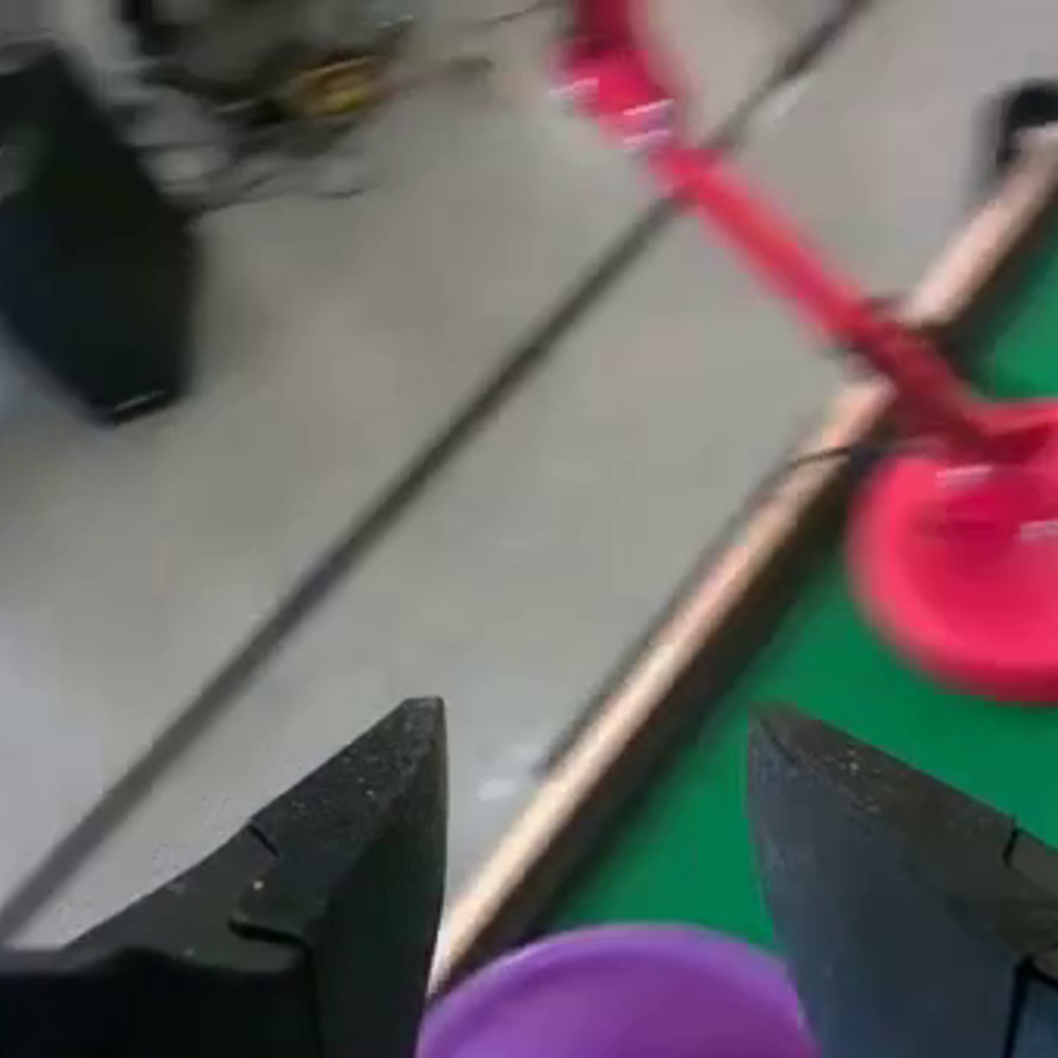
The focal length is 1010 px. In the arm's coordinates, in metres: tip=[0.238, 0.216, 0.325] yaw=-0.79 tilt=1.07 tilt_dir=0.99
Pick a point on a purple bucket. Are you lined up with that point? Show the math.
Purple bucket: pixel (628, 1009)
Where the gripper would land, going straight down: below the picture
Gap right in the picture ≈ -0.060 m
Gap up in the picture ≈ 0.036 m
Picture right, in the arm's axes = (cos(yaw), sin(yaw)) = (cos(-0.79), sin(-0.79)) = (0.704, -0.710)
Picture up, in the arm's axes = (-sin(yaw), cos(yaw)) = (0.710, 0.704)
Move = gap right · picture right + gap up · picture up = -0.060 · (0.704, -0.710) + 0.036 · (0.710, 0.704) = (-0.017, 0.068) m
Target = tip + move = (0.238, 0.216) + (-0.017, 0.068) = (0.221, 0.284) m
Length of the move = √((-0.017)² + 0.068²) = 0.070 m
Lined up (within 0.02 m)? 0.070 ≥ 0.02, so no
